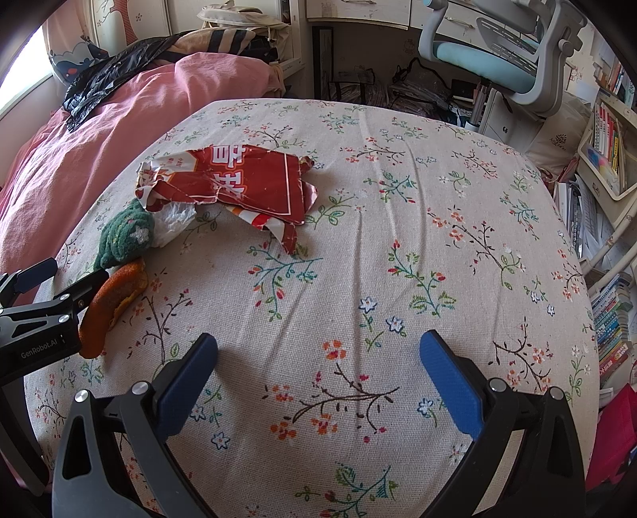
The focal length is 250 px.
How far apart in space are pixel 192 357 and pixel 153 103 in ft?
1.36

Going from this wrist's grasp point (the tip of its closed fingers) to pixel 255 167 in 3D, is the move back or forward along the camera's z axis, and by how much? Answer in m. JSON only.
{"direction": "forward", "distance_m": 0.032}

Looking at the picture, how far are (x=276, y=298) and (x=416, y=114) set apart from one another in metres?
1.34

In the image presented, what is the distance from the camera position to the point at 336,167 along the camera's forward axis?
18.9 centimetres

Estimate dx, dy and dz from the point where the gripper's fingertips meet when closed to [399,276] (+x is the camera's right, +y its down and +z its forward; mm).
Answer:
(44, -31, 3)

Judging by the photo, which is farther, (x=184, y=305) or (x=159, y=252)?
(x=159, y=252)

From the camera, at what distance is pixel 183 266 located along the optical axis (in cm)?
13.8

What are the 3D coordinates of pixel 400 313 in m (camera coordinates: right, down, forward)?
(0.042, 0.024, 0.120)

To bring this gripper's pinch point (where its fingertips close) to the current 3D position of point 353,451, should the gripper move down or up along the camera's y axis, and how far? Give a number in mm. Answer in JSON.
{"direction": "down", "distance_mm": 43}

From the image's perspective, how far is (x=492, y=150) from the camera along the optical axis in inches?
8.43

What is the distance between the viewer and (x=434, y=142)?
218mm

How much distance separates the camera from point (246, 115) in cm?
25.7

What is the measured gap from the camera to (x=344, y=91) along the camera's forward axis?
1.02 meters

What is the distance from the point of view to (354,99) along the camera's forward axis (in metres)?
1.04

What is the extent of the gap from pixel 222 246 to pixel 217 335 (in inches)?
2.28

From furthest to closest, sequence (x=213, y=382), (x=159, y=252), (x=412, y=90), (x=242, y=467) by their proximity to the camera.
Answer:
(x=412, y=90), (x=159, y=252), (x=213, y=382), (x=242, y=467)

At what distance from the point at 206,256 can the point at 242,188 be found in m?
0.05

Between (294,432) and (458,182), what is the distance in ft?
0.71

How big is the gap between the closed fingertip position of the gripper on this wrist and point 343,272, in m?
0.04

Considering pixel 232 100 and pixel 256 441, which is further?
pixel 232 100

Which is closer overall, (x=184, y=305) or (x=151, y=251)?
(x=184, y=305)

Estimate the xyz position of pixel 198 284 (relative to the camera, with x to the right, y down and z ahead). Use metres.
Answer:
(-0.070, 0.010, 0.132)

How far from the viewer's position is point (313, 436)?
0.09 m

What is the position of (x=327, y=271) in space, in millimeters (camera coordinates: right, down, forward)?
(5, 2, 135)

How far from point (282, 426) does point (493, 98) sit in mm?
1190

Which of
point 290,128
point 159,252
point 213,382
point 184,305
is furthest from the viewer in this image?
point 290,128

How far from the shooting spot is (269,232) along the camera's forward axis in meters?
0.15
